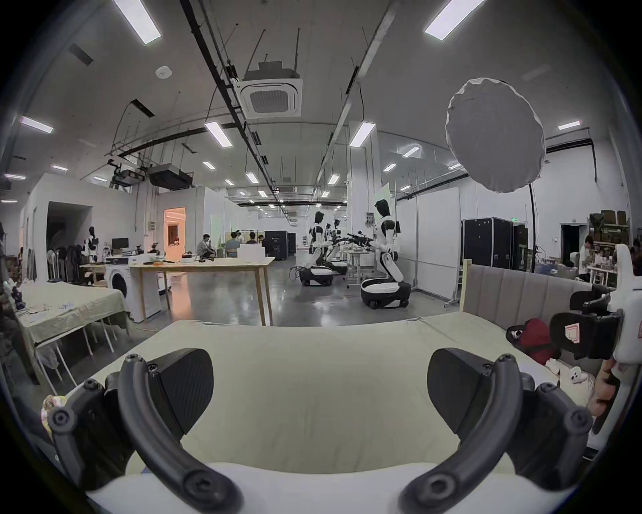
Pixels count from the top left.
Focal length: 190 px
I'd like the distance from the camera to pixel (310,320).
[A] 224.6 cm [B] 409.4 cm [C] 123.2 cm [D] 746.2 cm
A

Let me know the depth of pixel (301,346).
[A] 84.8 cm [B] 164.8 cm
A

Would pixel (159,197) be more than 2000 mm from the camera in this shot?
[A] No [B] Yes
B

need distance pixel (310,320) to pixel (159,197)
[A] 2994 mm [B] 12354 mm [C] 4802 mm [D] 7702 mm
D

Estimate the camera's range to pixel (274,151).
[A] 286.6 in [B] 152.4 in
A

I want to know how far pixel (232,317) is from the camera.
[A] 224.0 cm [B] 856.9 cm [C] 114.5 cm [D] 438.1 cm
A

